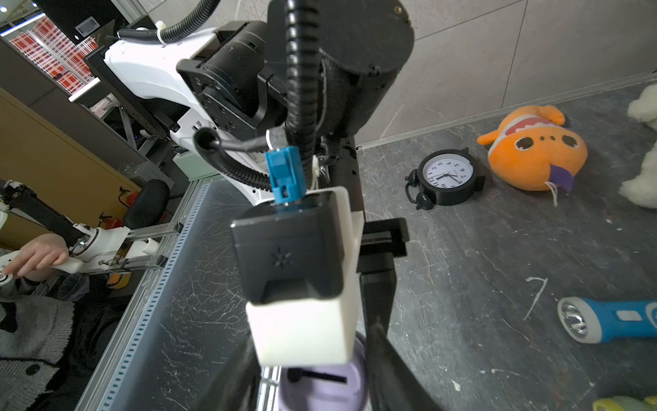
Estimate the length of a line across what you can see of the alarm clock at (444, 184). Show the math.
Real span ~ 10.8 cm
Endpoints: (429, 154), (455, 204)
Span in pixels = sqrt((455 - 429)**2 + (204 - 154)**2) = 56 px
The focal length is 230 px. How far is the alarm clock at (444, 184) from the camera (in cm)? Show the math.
Distance from the camera = focal length * real span / span in pixels = 230 * 10.8 / 56 = 44.4 cm
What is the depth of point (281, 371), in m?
0.095
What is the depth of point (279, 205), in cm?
7.5
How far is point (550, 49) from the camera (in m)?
0.476
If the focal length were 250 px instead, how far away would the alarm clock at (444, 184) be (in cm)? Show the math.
Distance from the camera = focal length * real span / span in pixels = 250 * 10.8 / 56 = 48.2 cm
